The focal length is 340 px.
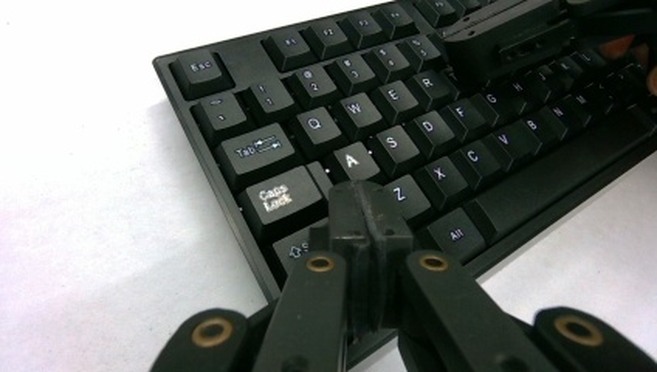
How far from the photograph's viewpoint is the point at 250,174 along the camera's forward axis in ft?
0.363

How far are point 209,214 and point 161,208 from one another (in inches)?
0.66

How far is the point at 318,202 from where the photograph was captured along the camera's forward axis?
0.111m

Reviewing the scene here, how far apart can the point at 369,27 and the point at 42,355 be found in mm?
165

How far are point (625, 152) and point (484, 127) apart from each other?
0.237ft

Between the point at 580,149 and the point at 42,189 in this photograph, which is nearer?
the point at 42,189

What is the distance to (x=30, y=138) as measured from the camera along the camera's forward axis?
0.403 feet

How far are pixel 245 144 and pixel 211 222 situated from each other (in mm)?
31

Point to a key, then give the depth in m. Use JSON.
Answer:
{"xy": [352, 160], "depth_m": 0.120}

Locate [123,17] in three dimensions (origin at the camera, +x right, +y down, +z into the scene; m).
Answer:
(-0.098, -0.080, 0.158)

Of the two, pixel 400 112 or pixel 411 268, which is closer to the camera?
pixel 411 268

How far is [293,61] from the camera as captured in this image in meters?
0.136

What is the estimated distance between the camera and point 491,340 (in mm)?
46

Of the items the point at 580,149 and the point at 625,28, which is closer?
the point at 625,28

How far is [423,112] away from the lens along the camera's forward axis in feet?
0.464

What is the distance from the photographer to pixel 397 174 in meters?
0.124

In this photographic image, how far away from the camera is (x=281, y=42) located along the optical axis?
0.137m

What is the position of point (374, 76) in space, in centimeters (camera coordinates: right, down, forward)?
(1.9, -4.5, 13.9)
